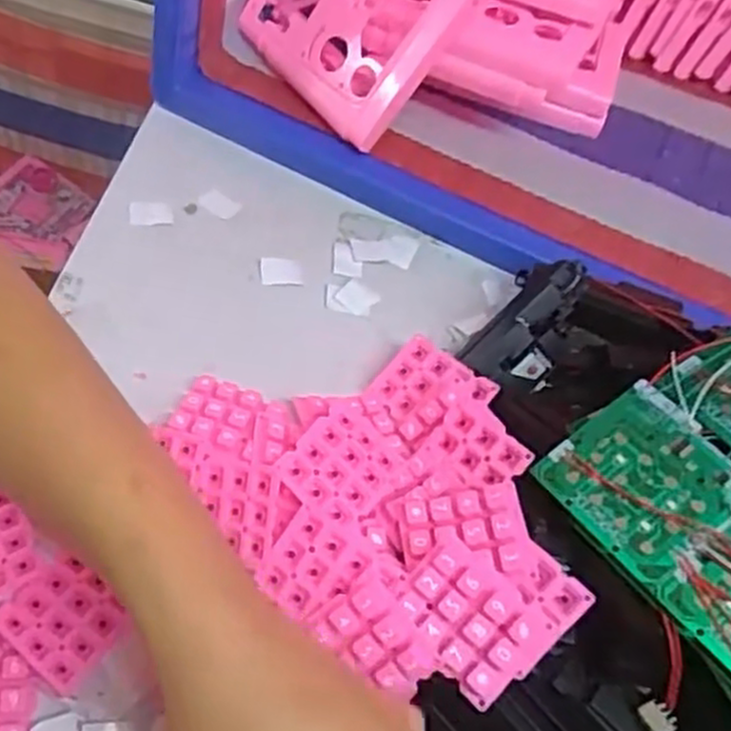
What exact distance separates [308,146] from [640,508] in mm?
333

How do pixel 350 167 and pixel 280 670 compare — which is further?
pixel 350 167

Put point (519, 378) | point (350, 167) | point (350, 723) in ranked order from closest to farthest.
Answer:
point (350, 723)
point (519, 378)
point (350, 167)

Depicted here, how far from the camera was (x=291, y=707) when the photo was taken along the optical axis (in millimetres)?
256

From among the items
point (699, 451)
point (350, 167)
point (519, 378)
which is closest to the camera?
point (699, 451)

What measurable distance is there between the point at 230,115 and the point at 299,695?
43.7 centimetres

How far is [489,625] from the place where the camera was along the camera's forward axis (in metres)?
0.358

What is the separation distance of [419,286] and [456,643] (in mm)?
242

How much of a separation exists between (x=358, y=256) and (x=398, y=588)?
0.245 metres

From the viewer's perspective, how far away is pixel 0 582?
1.124 ft

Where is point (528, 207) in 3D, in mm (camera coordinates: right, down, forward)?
(111, -114, 559)

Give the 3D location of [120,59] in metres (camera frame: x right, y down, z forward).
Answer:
(-0.376, -0.471, 1.089)

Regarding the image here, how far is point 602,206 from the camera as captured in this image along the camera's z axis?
23.38 inches

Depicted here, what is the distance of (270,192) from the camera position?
1.780 feet

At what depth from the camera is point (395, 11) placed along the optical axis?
0.551m

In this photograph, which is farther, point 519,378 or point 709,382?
point 519,378

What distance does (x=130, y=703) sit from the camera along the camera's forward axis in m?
0.344

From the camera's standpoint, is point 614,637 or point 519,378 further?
point 519,378

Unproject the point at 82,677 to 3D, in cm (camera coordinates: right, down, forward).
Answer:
(-13.2, 14.4, 33.7)

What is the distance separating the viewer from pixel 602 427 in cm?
40.8

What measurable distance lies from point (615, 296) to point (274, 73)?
0.300 meters

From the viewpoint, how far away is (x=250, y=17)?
22.99 inches

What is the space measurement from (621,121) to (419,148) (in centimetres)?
17.7
